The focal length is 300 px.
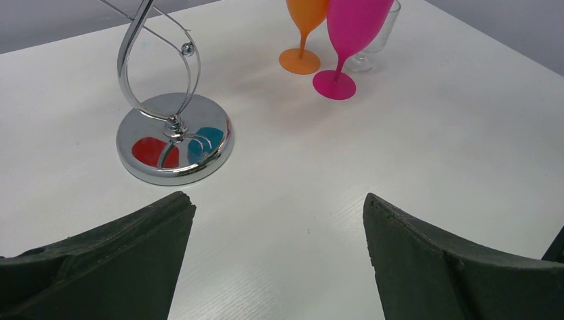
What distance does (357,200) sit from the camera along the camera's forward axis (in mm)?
370

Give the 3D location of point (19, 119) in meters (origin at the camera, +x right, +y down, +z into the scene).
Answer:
(-0.347, -0.054, 0.390)

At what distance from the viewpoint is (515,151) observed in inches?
17.87

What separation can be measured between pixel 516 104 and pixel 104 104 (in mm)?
689

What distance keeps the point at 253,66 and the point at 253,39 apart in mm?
83

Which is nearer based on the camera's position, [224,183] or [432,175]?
[224,183]

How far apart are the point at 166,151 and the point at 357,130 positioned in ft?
0.889

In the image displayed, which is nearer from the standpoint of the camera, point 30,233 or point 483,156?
point 30,233

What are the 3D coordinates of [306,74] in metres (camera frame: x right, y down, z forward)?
(0.042, -0.147, 0.507)

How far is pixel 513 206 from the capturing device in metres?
0.392

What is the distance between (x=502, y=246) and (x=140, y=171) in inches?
17.73

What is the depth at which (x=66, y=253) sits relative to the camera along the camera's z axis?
0.235ft

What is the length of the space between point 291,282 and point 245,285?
0.048m

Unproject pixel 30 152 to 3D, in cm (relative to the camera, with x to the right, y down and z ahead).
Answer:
(-31.1, -0.9, 36.3)

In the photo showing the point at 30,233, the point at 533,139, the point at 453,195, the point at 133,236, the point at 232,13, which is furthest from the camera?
the point at 232,13

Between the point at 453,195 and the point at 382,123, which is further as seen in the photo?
the point at 382,123

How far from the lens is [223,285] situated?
296mm

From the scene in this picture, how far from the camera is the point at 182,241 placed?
13.5cm

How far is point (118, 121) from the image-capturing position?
0.406 meters

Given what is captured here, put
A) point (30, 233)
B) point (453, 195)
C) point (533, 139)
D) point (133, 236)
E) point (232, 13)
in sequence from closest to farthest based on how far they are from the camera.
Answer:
point (133, 236), point (30, 233), point (453, 195), point (533, 139), point (232, 13)

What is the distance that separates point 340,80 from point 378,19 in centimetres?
14.2

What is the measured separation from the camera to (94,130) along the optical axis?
392 mm

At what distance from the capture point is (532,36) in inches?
24.26
